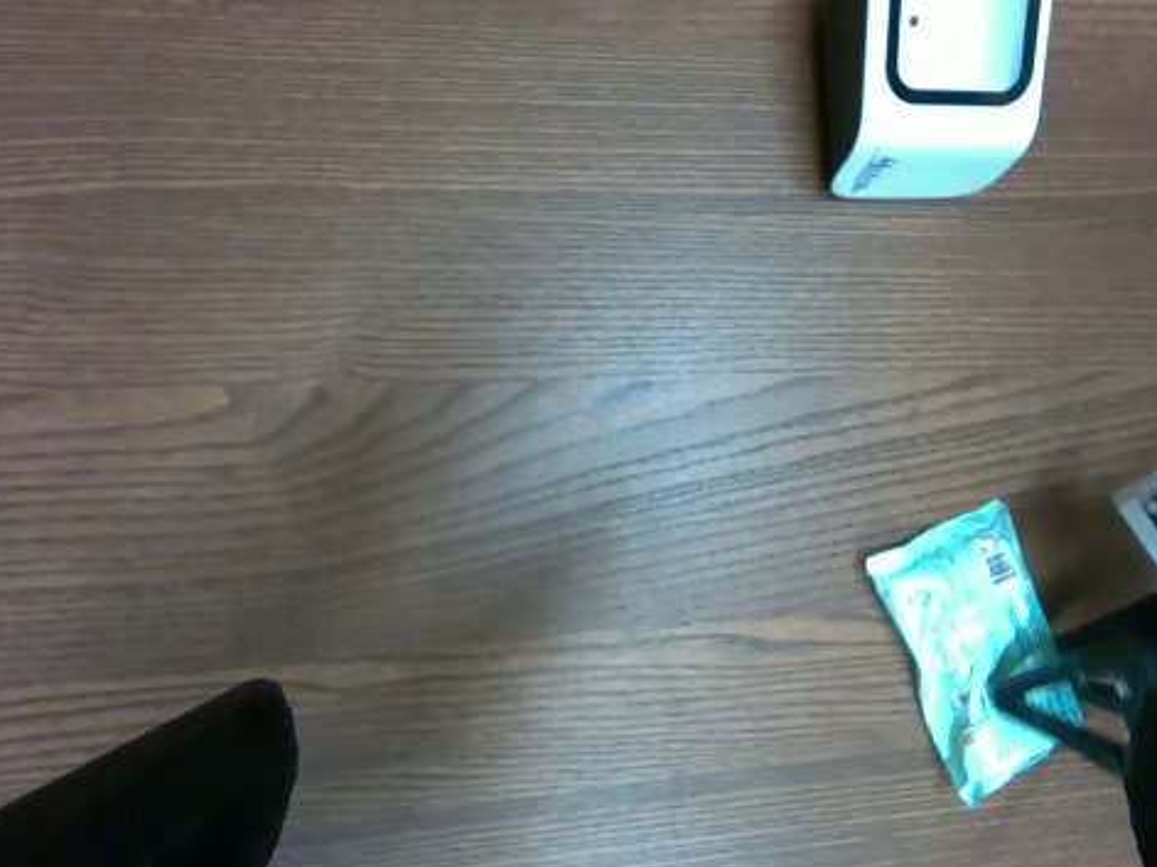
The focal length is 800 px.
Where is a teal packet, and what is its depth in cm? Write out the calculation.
Position in the image: (954, 585)
Edge pixels: (933, 529), (1025, 768)
Size in pixels = sqrt((1025 - 933)**2 + (768 - 529)**2) = 256 px
Actual size ~ 13.4 cm
Depth = focal length * actual size / size in pixels = 800 * 13.4 / 256 = 41.9 cm
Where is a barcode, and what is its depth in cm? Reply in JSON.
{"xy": [998, 561], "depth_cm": 41.3}
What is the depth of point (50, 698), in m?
0.329
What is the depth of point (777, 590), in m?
0.397
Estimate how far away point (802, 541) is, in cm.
40.0
